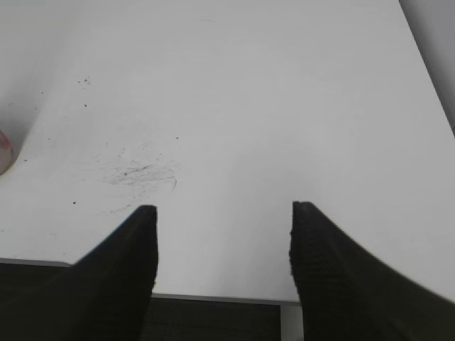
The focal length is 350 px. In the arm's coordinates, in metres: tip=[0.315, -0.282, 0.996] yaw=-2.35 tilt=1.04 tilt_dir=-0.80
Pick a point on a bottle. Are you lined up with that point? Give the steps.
Bottle: at (4, 149)
Going straight down, the gripper lands at: (212, 338)
Gap right in the picture ≈ -0.236 m
Gap up in the picture ≈ 0.192 m
Picture right, in the arm's axes = (cos(yaw), sin(yaw)) = (cos(-2.35), sin(-2.35)) = (-0.703, -0.711)
Picture up, in the arm's axes = (-sin(yaw), cos(yaw)) = (0.711, -0.703)
Move = gap right × picture right + gap up × picture up = -0.236 × (-0.703, -0.711) + 0.192 × (0.711, -0.703) = (0.302, 0.033) m
New position = tip + move = (0.315, -0.282) + (0.302, 0.033) = (0.617, -0.249) m
Distance to move = √(0.302² + 0.033²) = 0.304 m
Lined up (within 0.02 m)? 0.304 ≥ 0.02, so no
